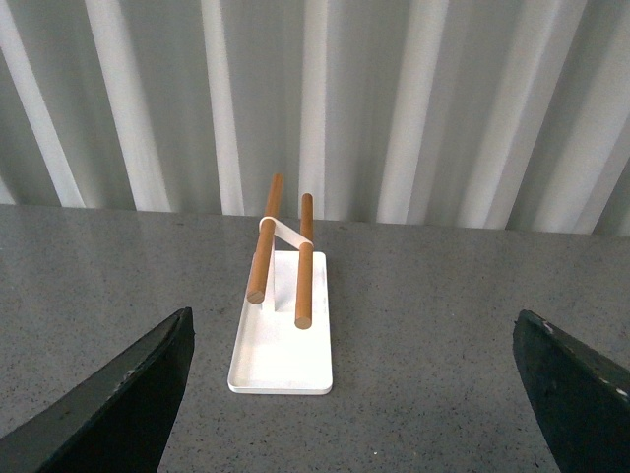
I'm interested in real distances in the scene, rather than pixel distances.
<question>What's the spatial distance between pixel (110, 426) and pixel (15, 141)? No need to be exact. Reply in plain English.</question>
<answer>Pixel (110, 426) and pixel (15, 141) sit about 82 cm from each other.</answer>
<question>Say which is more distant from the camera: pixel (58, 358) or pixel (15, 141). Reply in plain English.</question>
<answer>Of the pair pixel (58, 358) and pixel (15, 141), the one farther out is pixel (15, 141).</answer>
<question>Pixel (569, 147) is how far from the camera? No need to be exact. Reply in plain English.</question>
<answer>Pixel (569, 147) sits 66 cm from the camera.</answer>
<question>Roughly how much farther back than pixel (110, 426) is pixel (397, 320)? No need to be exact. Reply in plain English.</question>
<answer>The distance from the camera to pixel (397, 320) exceeds that to pixel (110, 426) by 44 cm.</answer>
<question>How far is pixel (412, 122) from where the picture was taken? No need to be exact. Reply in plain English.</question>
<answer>Judging by eye, pixel (412, 122) is 62 cm from the camera.</answer>
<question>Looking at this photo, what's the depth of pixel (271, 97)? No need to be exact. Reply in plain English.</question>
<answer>The camera's distance to pixel (271, 97) comes out to 62 cm.</answer>
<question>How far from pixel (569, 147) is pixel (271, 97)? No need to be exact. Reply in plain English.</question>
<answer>A straight line from pixel (271, 97) to pixel (569, 147) would be 51 cm long.</answer>
